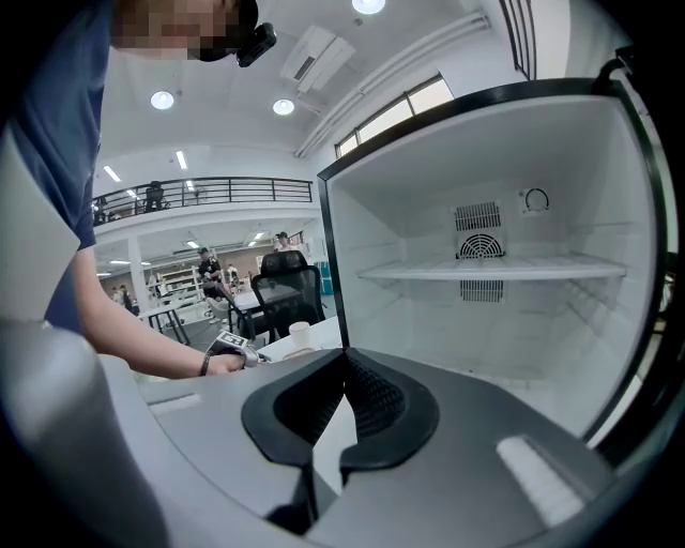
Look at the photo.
The camera depth at the surface at <483, 242> is 0.8 feet.
The camera depth at the surface at <198, 213> is 10.0 feet.
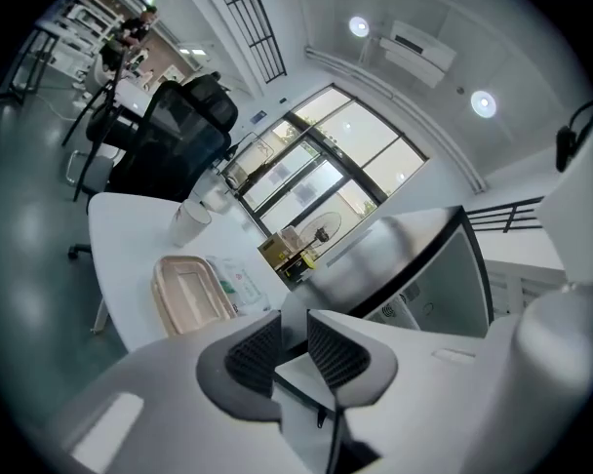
The camera depth at the surface at <316, 251> is 9.9 feet.
The camera depth at the surface at <411, 177> is 8.3 feet.
